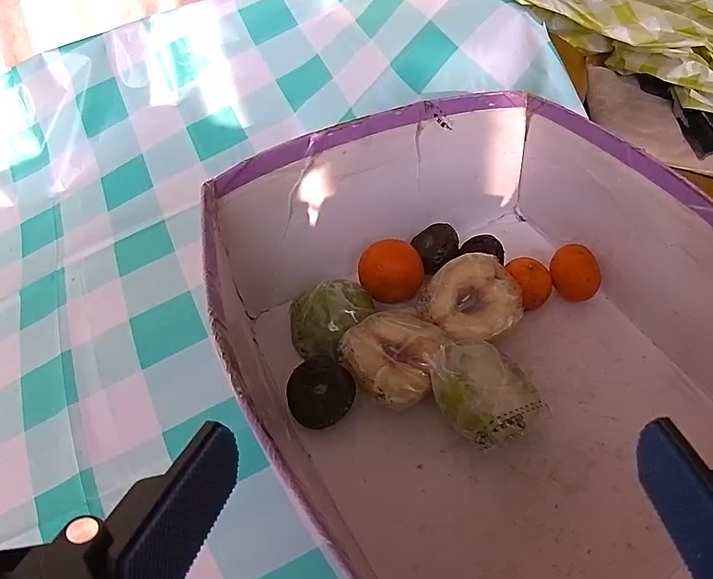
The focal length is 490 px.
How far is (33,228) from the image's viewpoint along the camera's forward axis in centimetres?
45.7

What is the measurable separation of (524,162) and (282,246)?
7.65 inches

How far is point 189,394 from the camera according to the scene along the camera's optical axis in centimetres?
30.7

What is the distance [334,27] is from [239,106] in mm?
139

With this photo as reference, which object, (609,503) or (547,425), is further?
(547,425)

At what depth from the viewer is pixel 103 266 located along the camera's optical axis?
0.408 metres

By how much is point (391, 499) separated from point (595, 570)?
0.117m

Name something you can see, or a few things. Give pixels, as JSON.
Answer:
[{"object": "table", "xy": [3, 282]}]

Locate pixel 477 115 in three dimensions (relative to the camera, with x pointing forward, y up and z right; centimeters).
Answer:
(32.7, 12.5, 8.4)

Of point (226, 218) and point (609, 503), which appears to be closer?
point (609, 503)

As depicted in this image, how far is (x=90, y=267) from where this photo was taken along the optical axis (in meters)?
0.410

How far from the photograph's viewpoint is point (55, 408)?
0.306 m

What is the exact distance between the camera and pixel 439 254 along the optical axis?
0.338 m

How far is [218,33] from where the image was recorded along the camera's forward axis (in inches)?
19.90

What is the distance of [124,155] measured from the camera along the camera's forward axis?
19.48 inches

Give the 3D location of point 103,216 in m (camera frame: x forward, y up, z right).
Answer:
(0.457, 0.073, -0.265)

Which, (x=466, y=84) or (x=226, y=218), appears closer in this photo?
(x=226, y=218)

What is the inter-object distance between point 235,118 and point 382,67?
174 mm
